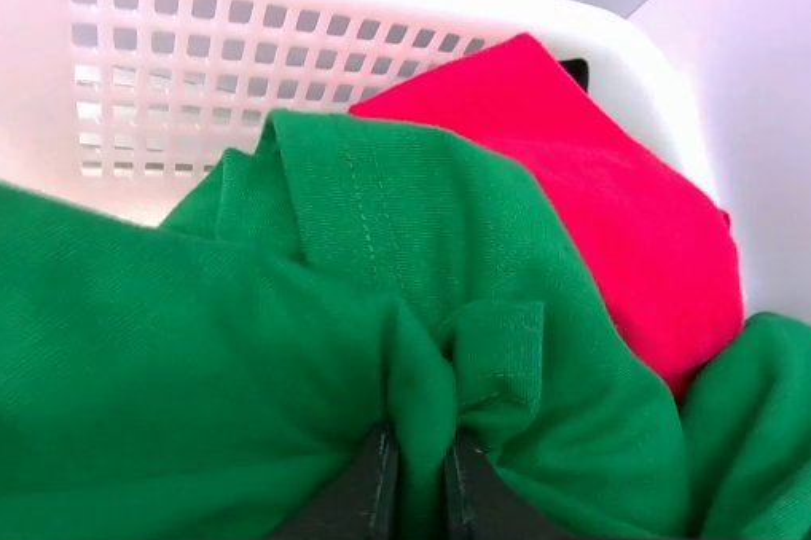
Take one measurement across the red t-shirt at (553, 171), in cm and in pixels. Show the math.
Real size ~ 13.1 cm
Endpoints: (435, 69), (738, 332)
Size in pixels = sqrt((738 - 435)**2 + (332 - 69)**2) = 401 px
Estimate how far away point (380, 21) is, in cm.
20.6
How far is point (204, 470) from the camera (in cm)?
11.5
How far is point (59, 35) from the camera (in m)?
0.172
